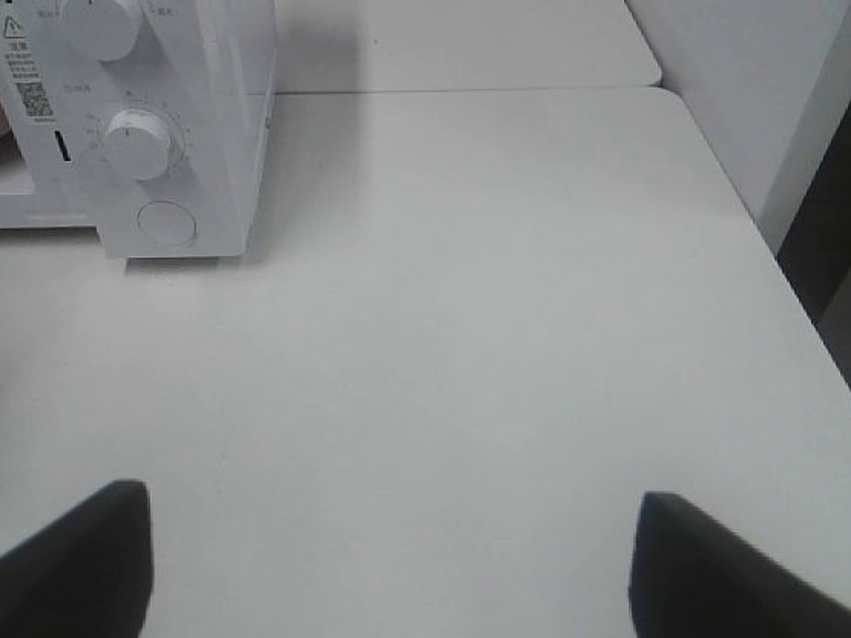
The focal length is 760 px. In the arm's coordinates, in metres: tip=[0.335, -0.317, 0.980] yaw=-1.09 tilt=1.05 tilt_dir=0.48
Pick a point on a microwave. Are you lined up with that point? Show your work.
Microwave: at (203, 92)
Going straight down, the gripper lands: below the image
Offset right in the image ≈ -0.106 m
Offset up in the image ≈ 0.331 m
Image right, in the arm's axes = (cos(yaw), sin(yaw)) = (cos(-1.09), sin(-1.09)) = (0.462, -0.887)
Image up, in the arm's axes = (-sin(yaw), cos(yaw)) = (0.887, 0.462)
Move = offset right × image right + offset up × image up = -0.106 × (0.462, -0.887) + 0.331 × (0.887, 0.462) = (0.245, 0.247) m
New position = tip + move = (0.335, -0.317) + (0.245, 0.247) = (0.580, -0.070) m
Length of the move = √(0.245² + 0.247²) = 0.348 m
Lined up (within 0.02 m)? 0.348 ≥ 0.02, so no
